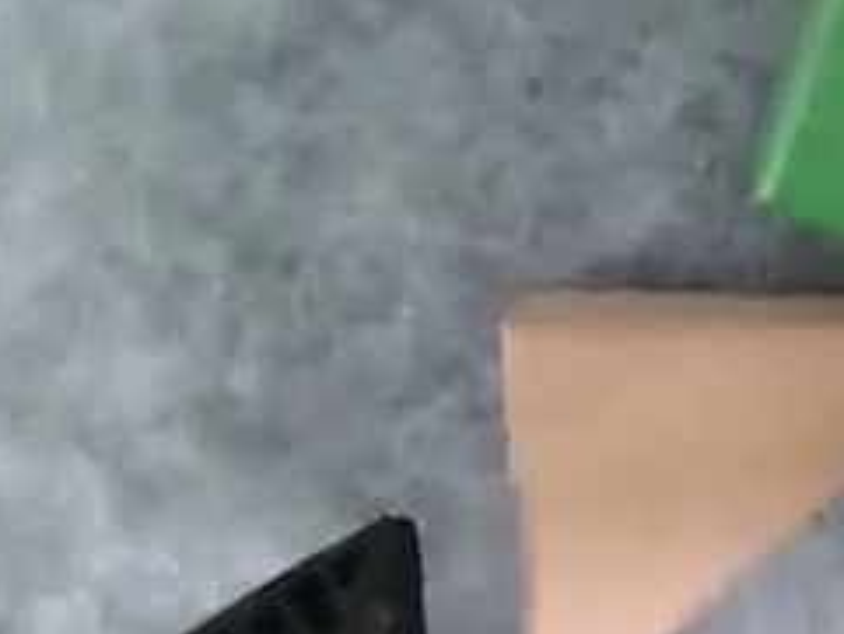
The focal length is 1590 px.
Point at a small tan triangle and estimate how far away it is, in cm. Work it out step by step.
Pixel: (681, 425)
Opposite edges: (560, 296), (778, 543)
Span in pixels = √((778 − 560)² + (543 − 296)²) = 329 px
Physical span ≈ 2.3 cm
Depth = focal length × physical span ÷ span in pixels = 1590 × 2.3 ÷ 329 = 11.1 cm
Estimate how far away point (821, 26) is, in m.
0.099
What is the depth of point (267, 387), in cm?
12.3
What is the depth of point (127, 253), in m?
0.121
